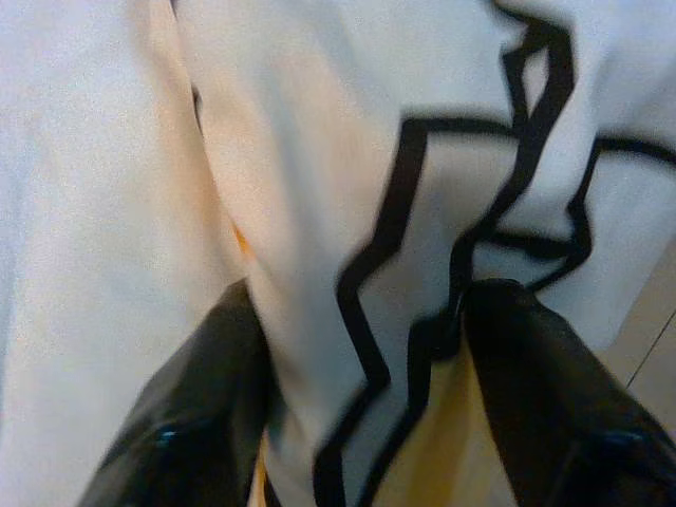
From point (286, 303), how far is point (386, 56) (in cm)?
4.6

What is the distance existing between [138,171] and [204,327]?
0.047 meters

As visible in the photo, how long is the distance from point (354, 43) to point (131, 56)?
0.198 ft

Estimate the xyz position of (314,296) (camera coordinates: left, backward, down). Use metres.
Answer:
(0.005, -0.073, 0.007)

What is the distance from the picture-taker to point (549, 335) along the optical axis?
2.83 inches

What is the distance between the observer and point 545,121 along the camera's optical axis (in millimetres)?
80

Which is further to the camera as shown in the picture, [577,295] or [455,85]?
[577,295]

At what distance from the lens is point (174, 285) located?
0.098 meters

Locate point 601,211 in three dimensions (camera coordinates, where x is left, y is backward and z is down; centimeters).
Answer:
(-5.8, -9.6, -1.0)

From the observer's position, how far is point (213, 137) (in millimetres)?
72

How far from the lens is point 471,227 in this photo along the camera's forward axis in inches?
3.22

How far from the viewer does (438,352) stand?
90 mm

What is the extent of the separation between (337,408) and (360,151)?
4.6 centimetres

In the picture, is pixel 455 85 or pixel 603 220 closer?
pixel 455 85

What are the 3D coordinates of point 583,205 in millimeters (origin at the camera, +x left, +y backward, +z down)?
(-52, -92, -11)

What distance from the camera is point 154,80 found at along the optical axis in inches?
3.84

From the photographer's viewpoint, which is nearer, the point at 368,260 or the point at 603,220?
the point at 368,260

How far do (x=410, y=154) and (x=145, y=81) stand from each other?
66mm

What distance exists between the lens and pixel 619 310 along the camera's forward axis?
11.0cm

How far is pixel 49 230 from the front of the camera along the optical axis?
0.101m

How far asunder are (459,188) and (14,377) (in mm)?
113
